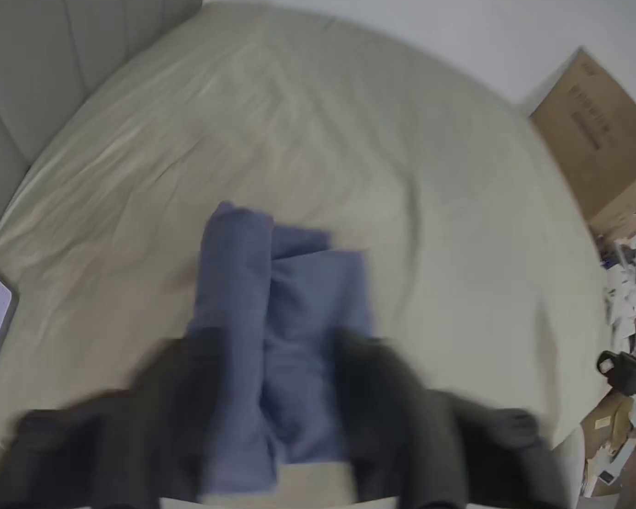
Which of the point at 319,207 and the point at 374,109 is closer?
the point at 319,207

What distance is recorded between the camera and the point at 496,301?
0.360 meters

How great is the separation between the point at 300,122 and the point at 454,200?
29.5 cm

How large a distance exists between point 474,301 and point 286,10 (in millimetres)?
983

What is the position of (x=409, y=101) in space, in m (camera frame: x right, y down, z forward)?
(0.231, -0.351, 0.532)

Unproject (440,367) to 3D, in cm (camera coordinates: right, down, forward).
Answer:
(15.2, 13.9, 28.4)

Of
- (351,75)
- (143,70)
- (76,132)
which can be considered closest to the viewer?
(76,132)

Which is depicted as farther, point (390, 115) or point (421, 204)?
point (390, 115)

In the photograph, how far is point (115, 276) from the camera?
0.678 ft

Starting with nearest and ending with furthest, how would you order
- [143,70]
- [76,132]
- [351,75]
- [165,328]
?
[165,328], [76,132], [143,70], [351,75]

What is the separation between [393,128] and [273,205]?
307 mm

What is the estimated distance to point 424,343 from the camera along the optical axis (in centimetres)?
29.0

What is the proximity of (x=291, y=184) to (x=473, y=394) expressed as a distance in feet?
1.210

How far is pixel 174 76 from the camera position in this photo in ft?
1.131

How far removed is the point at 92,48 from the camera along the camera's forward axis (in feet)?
0.722

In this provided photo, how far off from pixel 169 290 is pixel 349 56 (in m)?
0.691

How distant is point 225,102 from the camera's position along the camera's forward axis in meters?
0.348

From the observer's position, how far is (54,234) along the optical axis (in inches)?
7.47

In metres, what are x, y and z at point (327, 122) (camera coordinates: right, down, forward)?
(0.021, -0.214, 0.393)

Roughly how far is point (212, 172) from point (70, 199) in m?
0.188

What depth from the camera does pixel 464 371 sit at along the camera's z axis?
0.293m

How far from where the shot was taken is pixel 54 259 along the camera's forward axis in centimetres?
18.2

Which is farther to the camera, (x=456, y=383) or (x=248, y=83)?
(x=248, y=83)
